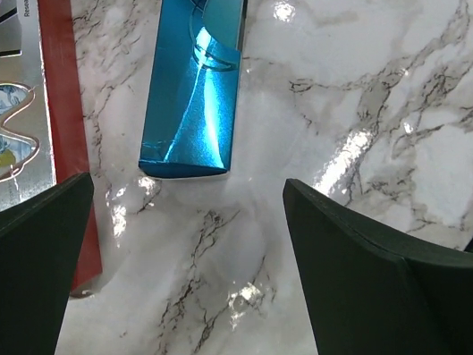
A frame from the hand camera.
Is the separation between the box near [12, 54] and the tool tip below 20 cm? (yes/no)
yes
